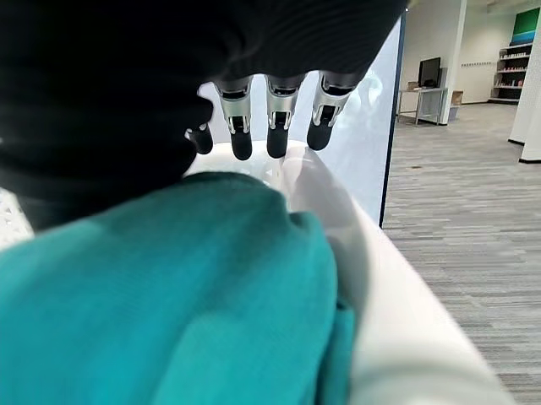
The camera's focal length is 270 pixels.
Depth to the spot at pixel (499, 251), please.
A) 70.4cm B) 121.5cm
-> B)
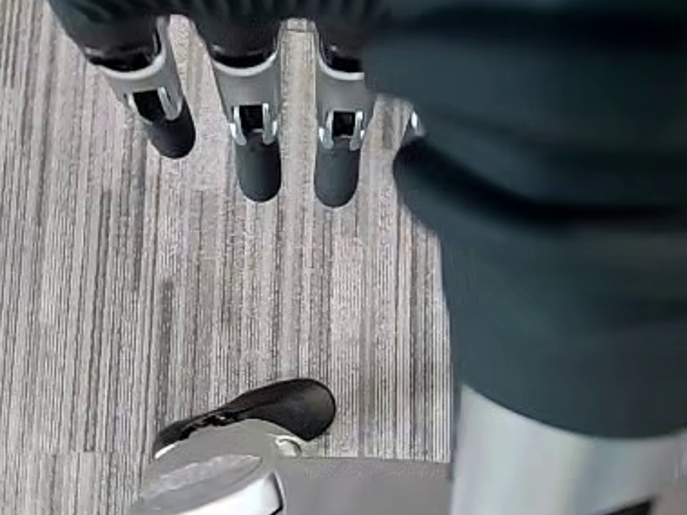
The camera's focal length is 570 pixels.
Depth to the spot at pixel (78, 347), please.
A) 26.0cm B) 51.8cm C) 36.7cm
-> B)
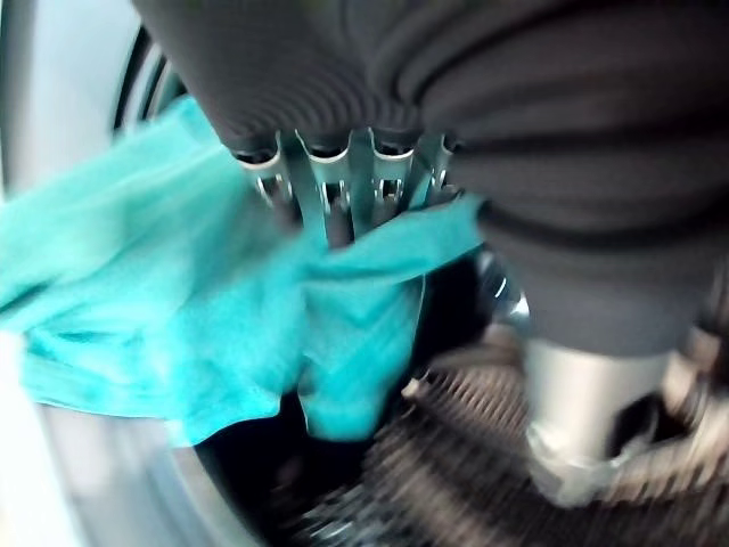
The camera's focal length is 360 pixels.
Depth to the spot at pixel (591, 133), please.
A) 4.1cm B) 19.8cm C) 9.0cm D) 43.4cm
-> A)
